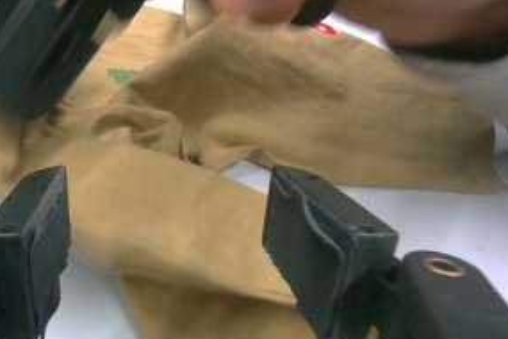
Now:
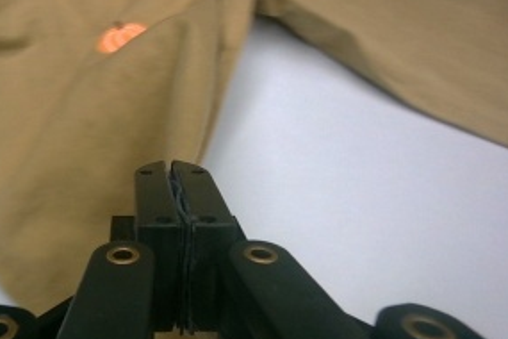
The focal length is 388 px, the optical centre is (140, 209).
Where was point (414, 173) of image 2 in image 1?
hidden
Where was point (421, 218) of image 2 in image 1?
hidden
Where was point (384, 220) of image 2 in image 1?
hidden
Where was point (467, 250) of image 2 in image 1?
hidden
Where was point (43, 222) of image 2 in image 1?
out of view
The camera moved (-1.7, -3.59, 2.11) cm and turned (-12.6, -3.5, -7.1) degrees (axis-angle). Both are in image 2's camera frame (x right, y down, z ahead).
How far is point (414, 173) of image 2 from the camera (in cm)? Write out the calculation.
Same point in image 1: hidden, so can't triangulate
Depth by eye: about 19.3 cm
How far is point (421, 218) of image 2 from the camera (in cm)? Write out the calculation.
Same point in image 1: hidden, so can't triangulate
Depth by eye: about 18.3 cm
